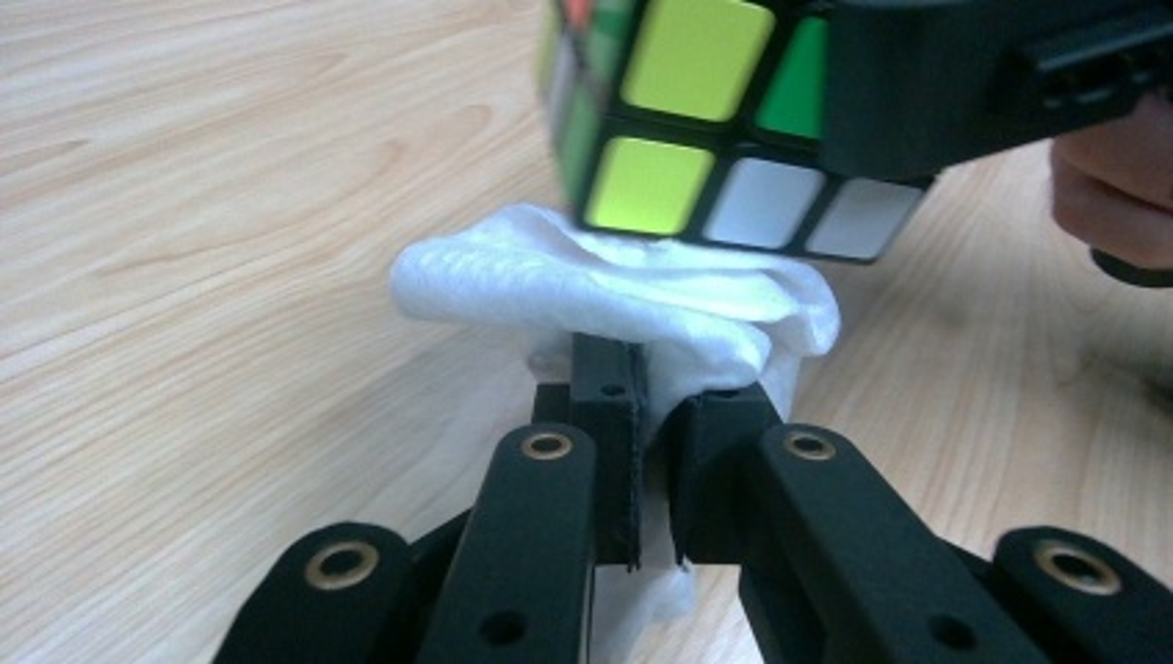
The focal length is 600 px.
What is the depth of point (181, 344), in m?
0.145
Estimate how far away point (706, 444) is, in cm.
7.9
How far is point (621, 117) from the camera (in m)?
0.075
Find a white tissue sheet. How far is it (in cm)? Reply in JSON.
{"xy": [726, 311], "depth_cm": 8.8}
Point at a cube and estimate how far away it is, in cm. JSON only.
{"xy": [681, 78], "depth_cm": 7.2}
